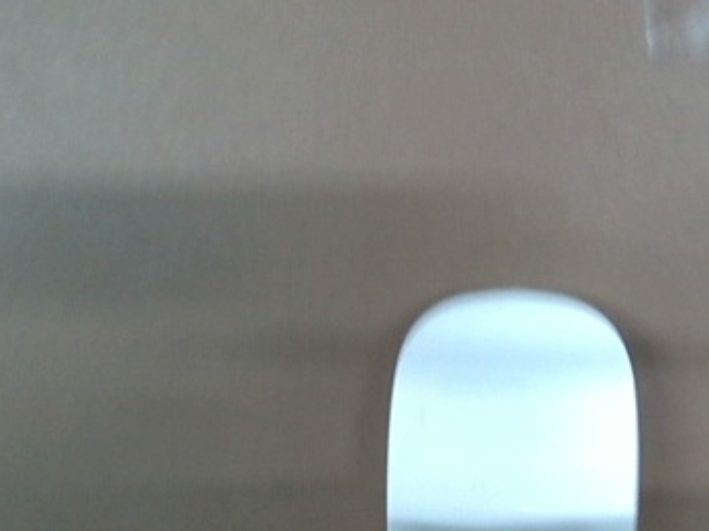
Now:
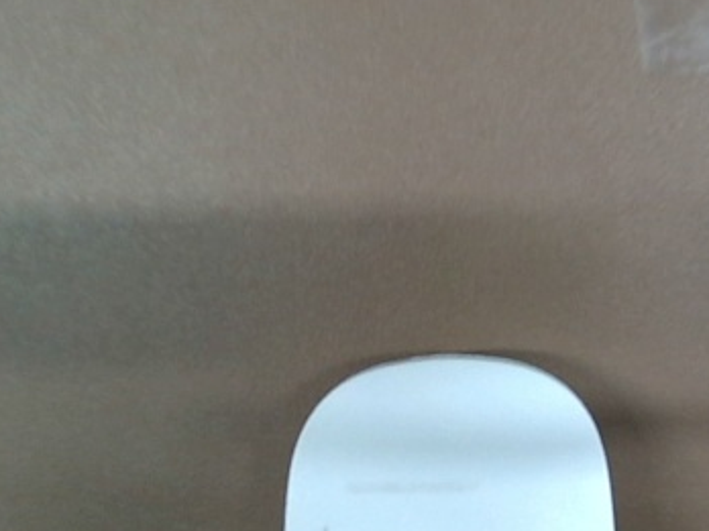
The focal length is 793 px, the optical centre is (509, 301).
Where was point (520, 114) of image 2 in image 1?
[550, 89]
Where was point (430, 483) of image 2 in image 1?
[471, 380]
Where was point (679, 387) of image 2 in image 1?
[669, 310]
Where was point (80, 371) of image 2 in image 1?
[191, 287]
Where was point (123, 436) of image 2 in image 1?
[224, 340]
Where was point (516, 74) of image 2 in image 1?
[547, 56]
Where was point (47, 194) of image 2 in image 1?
[169, 143]
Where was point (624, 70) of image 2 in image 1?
[633, 55]
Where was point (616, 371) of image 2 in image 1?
[620, 295]
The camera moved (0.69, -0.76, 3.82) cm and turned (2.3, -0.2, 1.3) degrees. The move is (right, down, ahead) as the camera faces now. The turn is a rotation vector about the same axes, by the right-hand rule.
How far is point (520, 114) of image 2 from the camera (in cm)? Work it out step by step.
Match in image 1: (550, 89)
Lens distortion: small
With the camera's turn undone = (550, 89) rotated by (-2.3, 0.2, -1.3) degrees = (548, 122)
Disparity in x = 548 - 520 = 28 px
Pixels from centre = 548 - 509 = 39 px
Depth = (focal length * move right - pixels from centre * move ahead) / disparity = (793 * 0.69 - 39 * 3.82) / 28 = (547.17 - 148.98) / 28 = 398.19 / 28 = 14.2 cm
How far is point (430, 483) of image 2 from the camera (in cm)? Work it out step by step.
Match in image 1: (471, 380)
Lens distortion: small
With the camera's turn undone = (471, 380) rotated by (-2.3, 0.2, -1.3) degrees = (476, 413)
Disparity in y = 413 - 483 = -70 px
Pixels from centre = 413 - 301 = 112 px
Depth = (focal length * move down - pixels from centre * move ahead) / disparity = (793 * (-0.76) - 112 * 3.82) / (-70) = (-602.68 - 427.84) / (-70) = -1030.52 / (-70) = 14.7 cm
